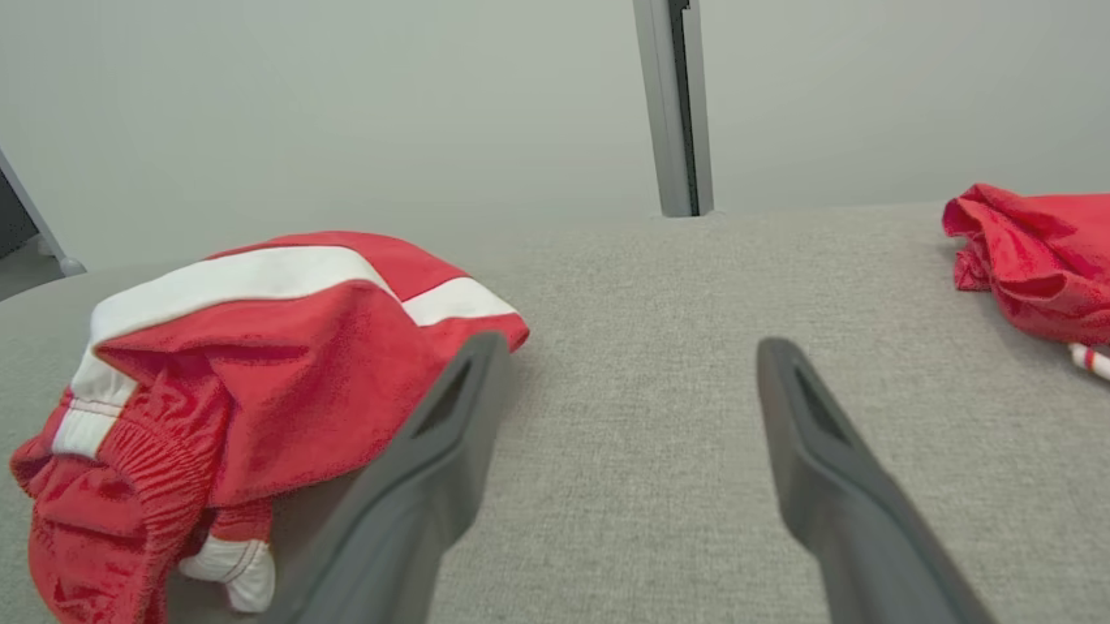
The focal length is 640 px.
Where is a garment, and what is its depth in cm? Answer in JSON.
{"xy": [262, 361], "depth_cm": 20.1}
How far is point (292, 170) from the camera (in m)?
0.843
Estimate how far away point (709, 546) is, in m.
0.213
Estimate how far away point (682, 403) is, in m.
0.273
